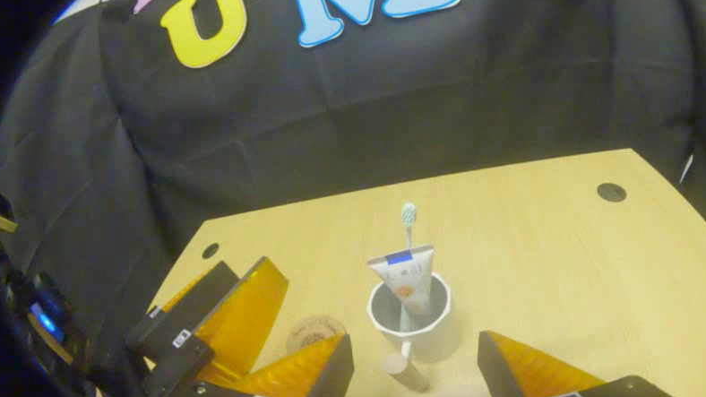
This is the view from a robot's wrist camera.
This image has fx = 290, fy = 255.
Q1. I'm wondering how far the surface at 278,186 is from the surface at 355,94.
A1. 13.9 inches

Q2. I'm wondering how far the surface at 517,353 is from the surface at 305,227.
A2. 20.5 inches

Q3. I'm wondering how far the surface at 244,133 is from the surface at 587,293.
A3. 30.8 inches

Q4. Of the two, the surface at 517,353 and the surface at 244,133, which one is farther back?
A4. the surface at 244,133

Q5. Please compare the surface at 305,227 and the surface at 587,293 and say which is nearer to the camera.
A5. the surface at 587,293

